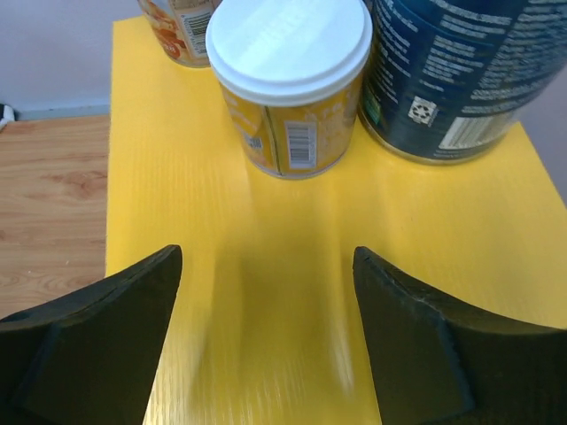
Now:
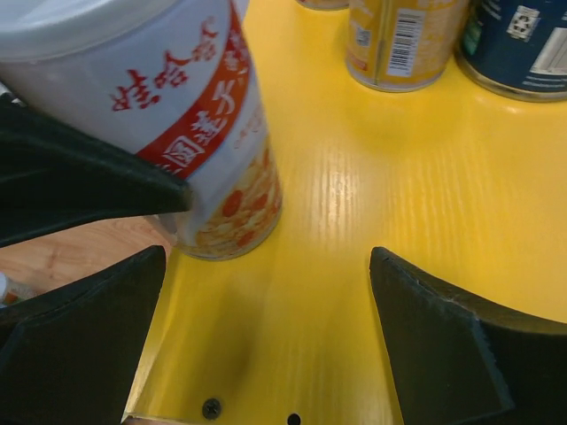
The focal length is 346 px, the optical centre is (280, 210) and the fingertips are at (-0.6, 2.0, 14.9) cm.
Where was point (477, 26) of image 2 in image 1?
[375, 99]
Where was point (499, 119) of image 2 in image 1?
[414, 182]
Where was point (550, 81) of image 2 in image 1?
[459, 152]
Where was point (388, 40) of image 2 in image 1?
[282, 143]
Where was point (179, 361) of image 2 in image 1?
out of view
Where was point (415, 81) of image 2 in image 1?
[322, 167]
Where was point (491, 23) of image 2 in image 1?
[389, 103]
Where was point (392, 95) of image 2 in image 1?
[301, 180]
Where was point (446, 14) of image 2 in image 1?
[339, 117]
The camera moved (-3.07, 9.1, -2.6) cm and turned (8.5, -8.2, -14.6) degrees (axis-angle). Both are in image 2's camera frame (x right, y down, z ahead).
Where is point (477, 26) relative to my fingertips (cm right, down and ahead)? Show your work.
Match in image 1: (375, 99)
Lens distortion: small
Without the rotation = (375, 99) rotated by (-8.5, 8.2, 14.6) degrees = (446, 183)
Shift in y = 183 - 26 = 157 px
Pixels from centre = 183 - 210 = -27 px
Depth = (focal length * move down - pixels from centre * move ahead) / shift = (346 * 9.1 - (-27) * (-2.6)) / 157 = (3148.6 - 70.2) / 157 = 3078.4 / 157 = 19.6 cm
Right of the camera: about 11.3 cm
Down from the camera: about -10.6 cm
From the fingertips = (right, down, depth) - fingertips = (11.3, -10.6, 19.6) - (-0.6, 2.0, 14.9) = (11.9, -12.6, 4.7) cm
Would closing now pinch that exact spot? no
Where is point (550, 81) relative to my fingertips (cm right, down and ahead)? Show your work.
Match in image 1: (459, 152)
Lens distortion: small
Without the rotation = (459, 152) rotated by (-8.5, 8.2, 14.6) degrees = (529, 258)
Shift in y = 258 - 81 = 177 px
Pixels from centre = 258 - 210 = 48 px
Depth = (focal length * move down - pixels from centre * move ahead) / shift = (346 * 9.1 - 48 * (-2.6)) / 177 = (3148.6 - (-124.8)) / 177 = 3273.4 / 177 = 18.5 cm
Right of the camera: about 14.6 cm
Down from the camera: about -7.0 cm
From the fingertips = (right, down, depth) - fingertips = (14.6, -7.0, 18.5) - (-0.6, 2.0, 14.9) = (15.2, -9.0, 3.6) cm
Would closing now pinch that exact spot? no
